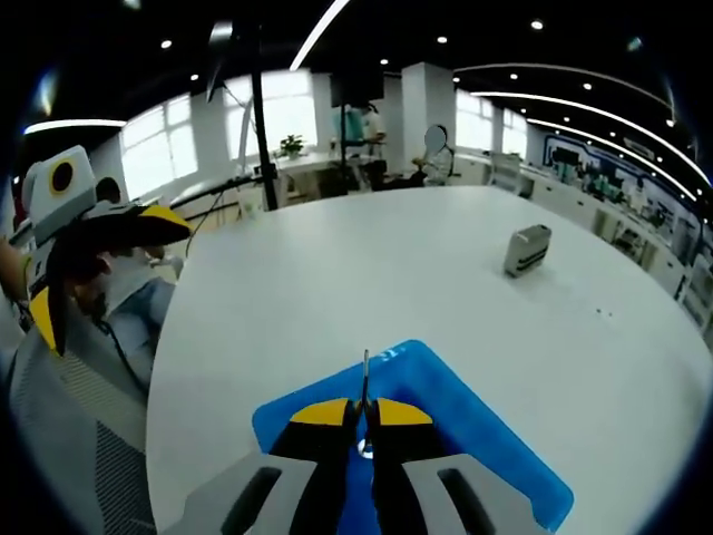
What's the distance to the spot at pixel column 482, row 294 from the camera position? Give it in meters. roughly 0.278m
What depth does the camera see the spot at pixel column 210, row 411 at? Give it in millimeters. roughly 154mm
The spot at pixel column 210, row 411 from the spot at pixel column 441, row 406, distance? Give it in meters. roughly 0.192m
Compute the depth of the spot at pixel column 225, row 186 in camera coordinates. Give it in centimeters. roughly 54.4cm
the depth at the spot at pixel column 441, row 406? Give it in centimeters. roughly 13.8cm
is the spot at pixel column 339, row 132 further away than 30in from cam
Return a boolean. true
